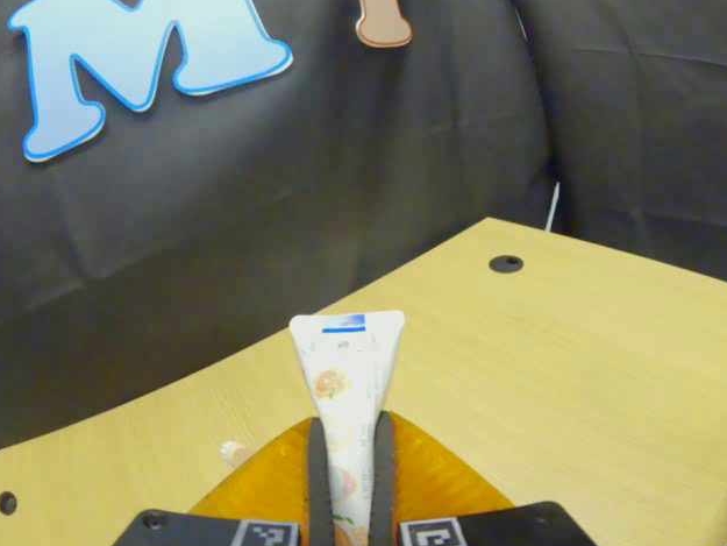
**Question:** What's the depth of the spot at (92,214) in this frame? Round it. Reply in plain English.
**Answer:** About 40cm from the camera.

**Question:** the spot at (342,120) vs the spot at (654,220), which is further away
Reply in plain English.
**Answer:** It's the spot at (654,220).

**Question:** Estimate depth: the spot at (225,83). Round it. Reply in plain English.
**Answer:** Around 44cm.

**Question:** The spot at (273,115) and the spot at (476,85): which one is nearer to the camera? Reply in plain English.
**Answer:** That would be the spot at (273,115).

